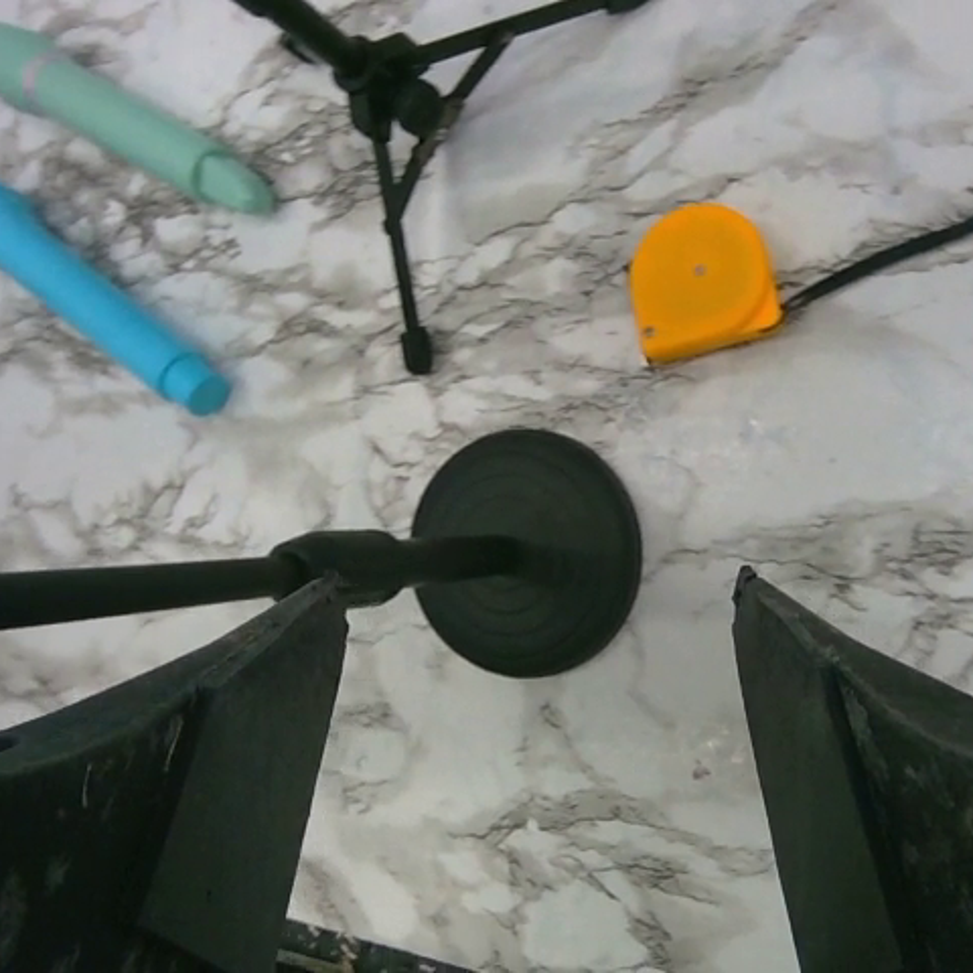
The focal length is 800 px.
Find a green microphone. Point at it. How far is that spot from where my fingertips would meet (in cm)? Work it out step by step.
Where the fingertips would meet: at (538, 596), depth ≈ 14.9 cm
Green microphone: at (19, 61), depth ≈ 44.4 cm
Forward = object depth - fingertip depth = 44.4 - 14.9 = 29.5 cm
Right of the fingertips ≈ -30.5 cm
Down from the fingertips ≈ -26.2 cm
Distance = √(forward² + right² + down²) = √(29.5² + (-30.5)² + (-26.2)²) = 49.9 cm
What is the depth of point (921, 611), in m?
0.298
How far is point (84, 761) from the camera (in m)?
0.070
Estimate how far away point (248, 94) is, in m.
0.431
